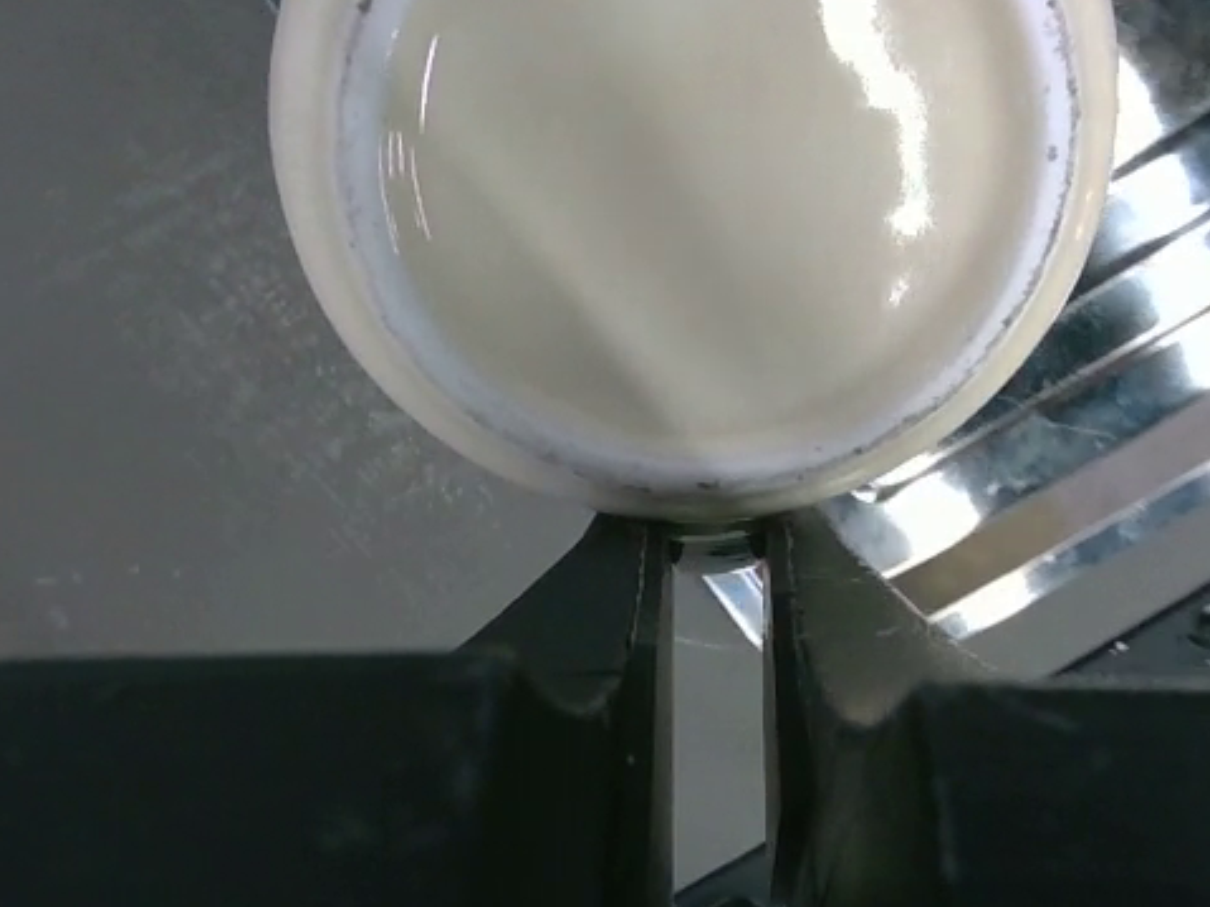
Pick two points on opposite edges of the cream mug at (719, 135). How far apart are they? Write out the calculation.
True size ~ 8.3 cm
Opposite edges: (271, 135), (1110, 135)
Size in pixels = 1110 - 271 = 839 px
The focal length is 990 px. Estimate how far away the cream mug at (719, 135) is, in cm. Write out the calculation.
Depth = focal length * true size / size in pixels = 990 * 8.3 / 839 = 9.8 cm
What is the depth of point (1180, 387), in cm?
24.6
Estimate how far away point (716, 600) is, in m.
0.254
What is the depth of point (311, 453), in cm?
22.5
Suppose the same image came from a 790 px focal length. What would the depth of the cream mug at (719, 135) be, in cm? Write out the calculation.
Depth = focal length * true size / size in pixels = 790 * 8.3 / 839 = 7.8 cm
